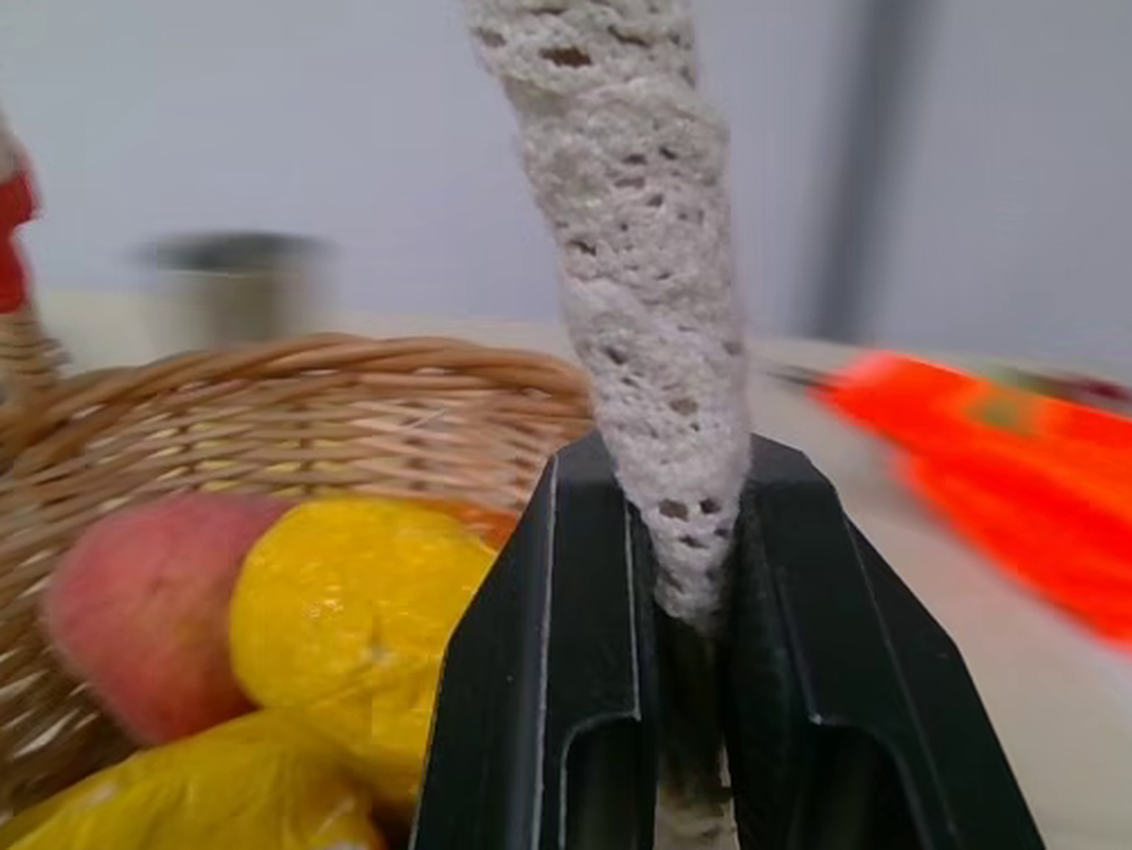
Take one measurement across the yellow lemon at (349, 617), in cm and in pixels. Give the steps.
Physical size ≈ 4.8 cm
Endpoints: (313, 729), (388, 501)
Apparent size = √((388 - 313)² + (729 - 501)²) = 240 px
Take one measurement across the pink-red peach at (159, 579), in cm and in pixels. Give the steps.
Physical size ≈ 5.6 cm
Endpoints: (130, 734), (176, 496)
Apparent size = √((176 - 130)² + (734 - 496)²) = 242 px
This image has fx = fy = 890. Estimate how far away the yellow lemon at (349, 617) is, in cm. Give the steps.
Depth = focal length × physical size / apparent size = 890 × 4.8 / 240 = 17.8 cm
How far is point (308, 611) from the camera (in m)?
0.167
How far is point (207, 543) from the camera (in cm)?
19.2
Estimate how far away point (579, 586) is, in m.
0.063
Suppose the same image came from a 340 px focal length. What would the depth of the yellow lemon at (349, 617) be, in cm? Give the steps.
Depth = focal length × physical size / apparent size = 340 × 4.8 / 240 = 6.8 cm
